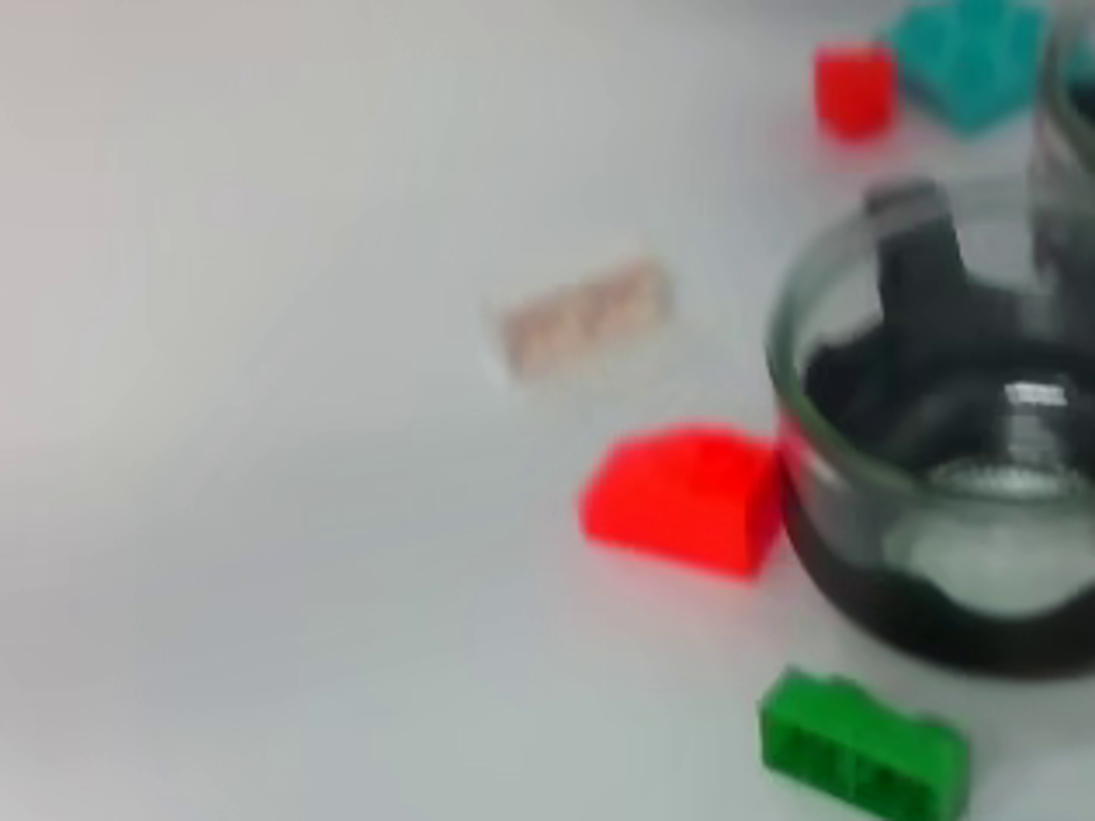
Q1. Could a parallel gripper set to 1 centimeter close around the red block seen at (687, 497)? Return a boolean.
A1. False

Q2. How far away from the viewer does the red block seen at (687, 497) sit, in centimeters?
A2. 34.5

